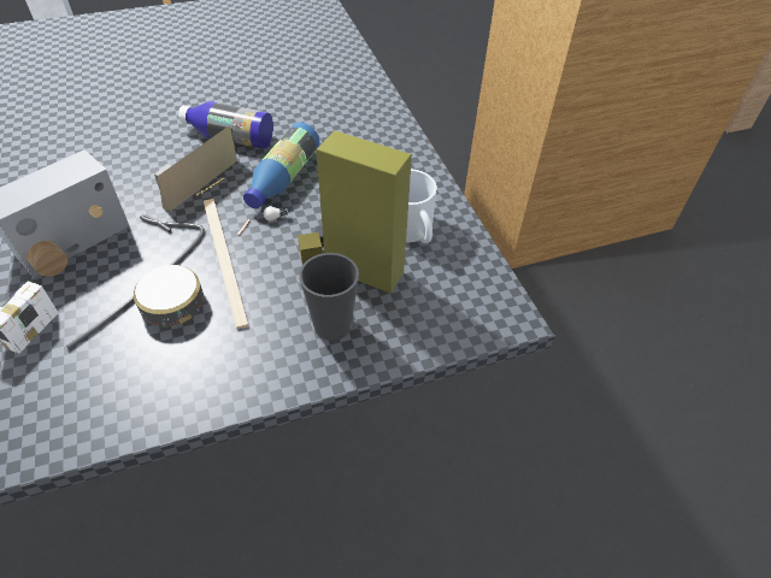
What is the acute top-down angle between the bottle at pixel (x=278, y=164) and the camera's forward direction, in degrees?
20°

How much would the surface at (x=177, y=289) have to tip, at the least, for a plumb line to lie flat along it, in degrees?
90°

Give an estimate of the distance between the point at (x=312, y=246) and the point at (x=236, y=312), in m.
0.141 metres

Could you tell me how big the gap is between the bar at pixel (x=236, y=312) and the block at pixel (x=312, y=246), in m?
0.096 metres

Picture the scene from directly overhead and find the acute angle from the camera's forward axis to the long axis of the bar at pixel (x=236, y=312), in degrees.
22°

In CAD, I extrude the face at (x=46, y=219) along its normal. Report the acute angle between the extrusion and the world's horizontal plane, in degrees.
0°

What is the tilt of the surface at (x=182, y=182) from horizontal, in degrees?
90°

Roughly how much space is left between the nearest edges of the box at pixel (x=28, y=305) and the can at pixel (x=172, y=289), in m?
0.105 metres

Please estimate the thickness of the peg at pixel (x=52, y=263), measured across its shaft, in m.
0.042 metres

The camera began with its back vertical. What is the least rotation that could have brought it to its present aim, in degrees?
49°

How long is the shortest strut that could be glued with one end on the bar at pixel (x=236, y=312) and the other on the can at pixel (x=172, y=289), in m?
0.030 metres

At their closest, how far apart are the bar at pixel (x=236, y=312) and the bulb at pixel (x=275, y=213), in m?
0.066 metres

